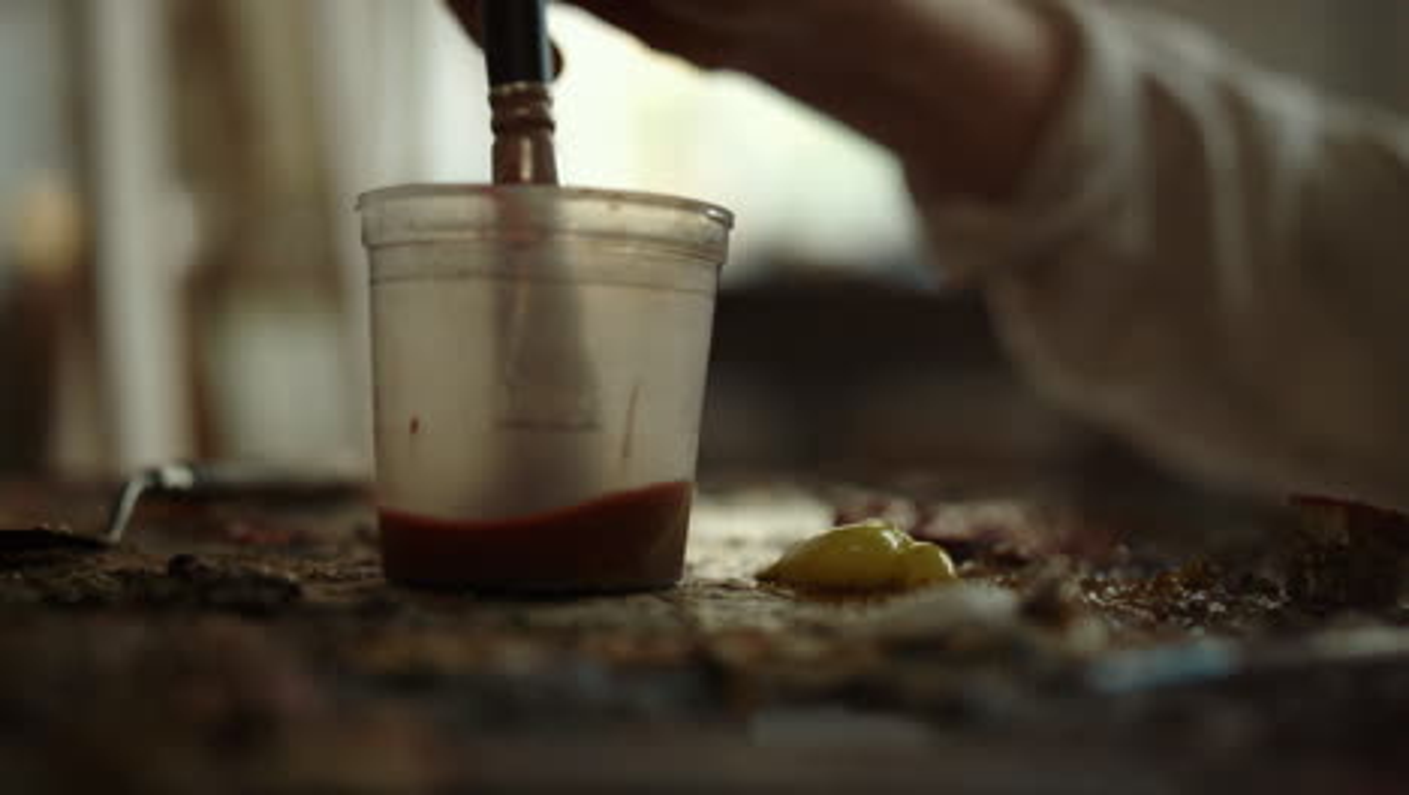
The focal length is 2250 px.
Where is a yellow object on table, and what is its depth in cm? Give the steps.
Pixel: (862, 561)
Endpoints: (760, 573), (952, 561)
Size in pixels = sqrt((952 - 760)**2 + (573 - 561)**2) = 192 px
Real size ~ 5.0 cm
Depth = focal length * real size / size in pixels = 2250 * 5.0 / 192 = 58.6 cm
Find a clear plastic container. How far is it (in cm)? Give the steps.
Pixel: (537, 380)
Endpoints: (528, 588), (549, 188)
Size in pixels = sqrt((549 - 528)**2 + (588 - 188)**2) = 401 px
Real size ~ 9.8 cm
Depth = focal length * real size / size in pixels = 2250 * 9.8 / 401 = 55.0 cm
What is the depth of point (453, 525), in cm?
55.0
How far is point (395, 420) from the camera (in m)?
0.570
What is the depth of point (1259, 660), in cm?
44.6
